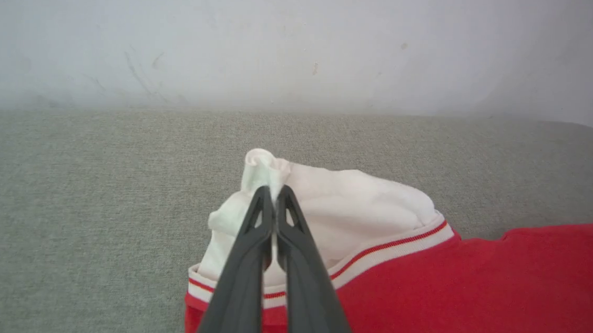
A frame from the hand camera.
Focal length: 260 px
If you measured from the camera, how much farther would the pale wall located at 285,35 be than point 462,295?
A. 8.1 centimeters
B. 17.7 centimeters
B. 17.7 centimeters
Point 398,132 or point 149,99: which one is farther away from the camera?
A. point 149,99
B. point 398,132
A. point 149,99
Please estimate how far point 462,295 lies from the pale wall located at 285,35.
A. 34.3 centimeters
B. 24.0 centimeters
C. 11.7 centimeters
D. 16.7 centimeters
A. 34.3 centimeters
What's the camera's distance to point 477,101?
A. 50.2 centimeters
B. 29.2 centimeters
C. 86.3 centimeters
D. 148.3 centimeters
A. 50.2 centimeters
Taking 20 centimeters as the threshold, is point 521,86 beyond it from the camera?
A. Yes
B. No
A. Yes
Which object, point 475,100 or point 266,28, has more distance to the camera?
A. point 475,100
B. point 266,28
A. point 475,100
